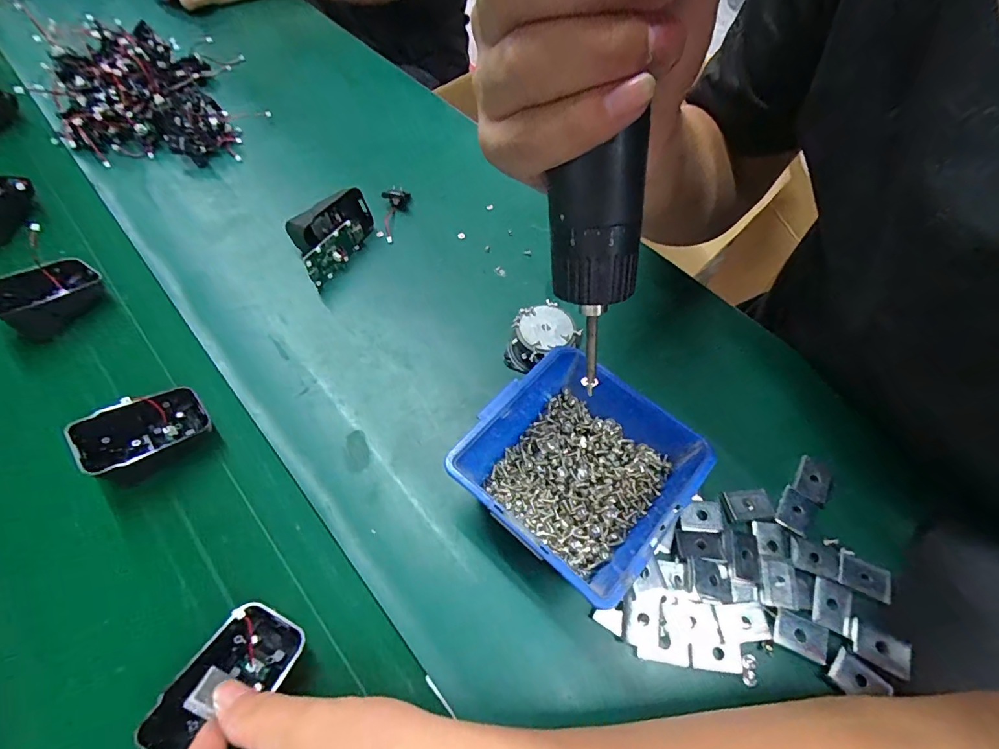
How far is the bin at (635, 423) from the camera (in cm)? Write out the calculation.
Opposite edges: (493, 399), (664, 534)
Physical size ~ 13.4 cm
Size in the image = sqrt((664 - 493)**2 + (534 - 399)**2) = 218 px
Focal length ~ 460 px
Depth = focal length * physical size / size in the image = 460 * 13.4 / 218 = 28.3 cm
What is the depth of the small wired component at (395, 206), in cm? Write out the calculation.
Opposite edges: (388, 189), (392, 243)
Physical size ~ 4.9 cm
Size in the image = sqrt((392 - 388)**2 + (243 - 189)**2) = 54 px
Depth = focal length * physical size / size in the image = 460 * 4.9 / 54 = 41.7 cm
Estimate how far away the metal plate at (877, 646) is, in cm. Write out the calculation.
Opposite edges: (851, 634), (911, 664)
Physical size ~ 3.7 cm
Size in the image = sqrt((911 - 851)**2 + (664 - 634)**2) = 67 px
Depth = focal length * physical size / size in the image = 460 * 3.7 / 67 = 25.4 cm
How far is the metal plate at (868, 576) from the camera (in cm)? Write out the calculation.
Opposite edges: (841, 549), (889, 603)
Physical size ~ 4.4 cm
Size in the image = sqrt((889 - 841)**2 + (603 - 549)**2) = 72 px
Depth = focal length * physical size / size in the image = 460 * 4.4 / 72 = 28.1 cm
